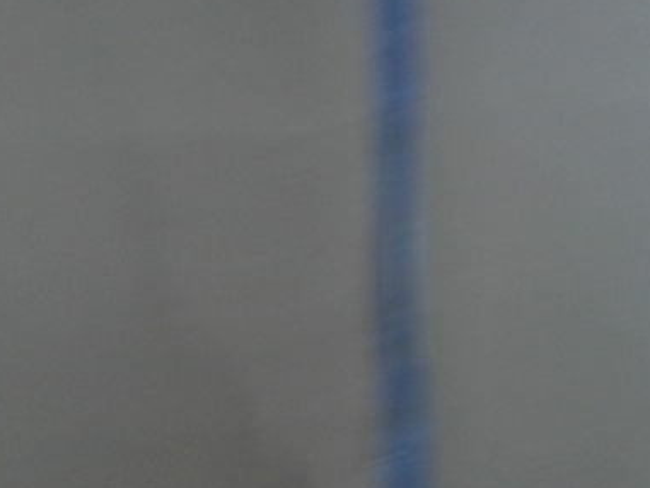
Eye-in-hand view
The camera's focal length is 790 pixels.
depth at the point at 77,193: 21.5 centimeters.
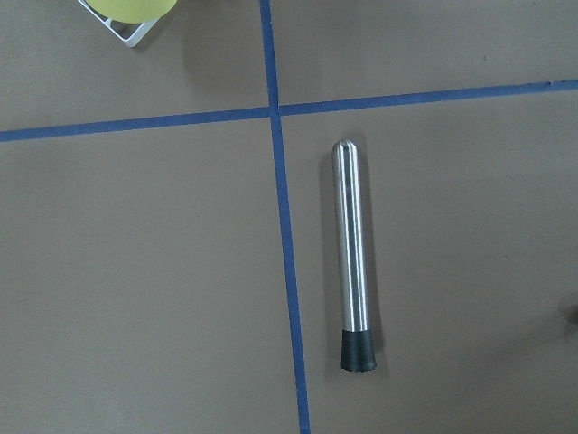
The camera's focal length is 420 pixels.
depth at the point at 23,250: 39.5 centimeters.
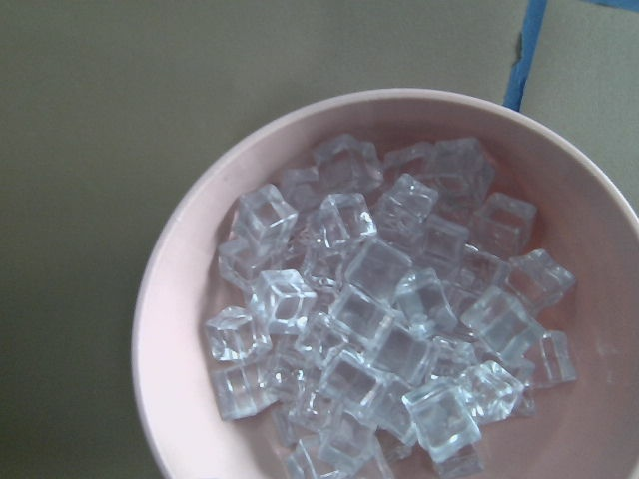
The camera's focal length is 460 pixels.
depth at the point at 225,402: 22.2 centimeters.
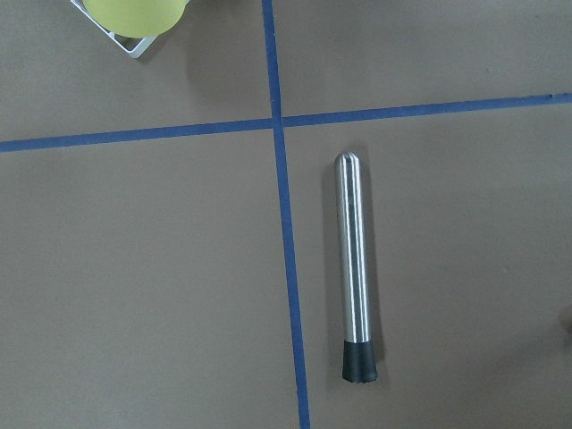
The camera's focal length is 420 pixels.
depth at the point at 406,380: 40.0 centimeters.
